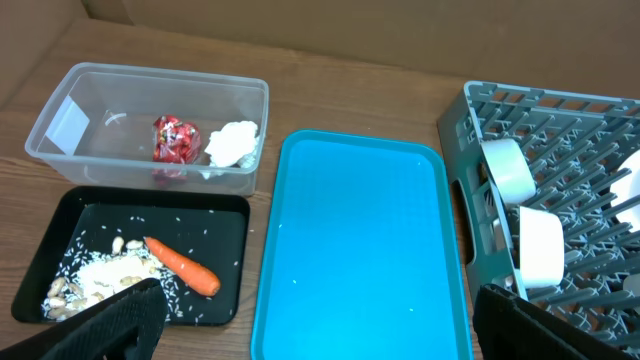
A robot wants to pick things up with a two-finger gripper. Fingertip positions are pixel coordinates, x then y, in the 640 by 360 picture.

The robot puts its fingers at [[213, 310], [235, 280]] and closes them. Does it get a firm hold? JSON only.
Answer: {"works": false, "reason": "slips"}

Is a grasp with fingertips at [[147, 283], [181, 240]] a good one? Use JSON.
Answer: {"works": true}

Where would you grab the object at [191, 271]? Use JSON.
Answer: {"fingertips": [[168, 280], [190, 252]]}

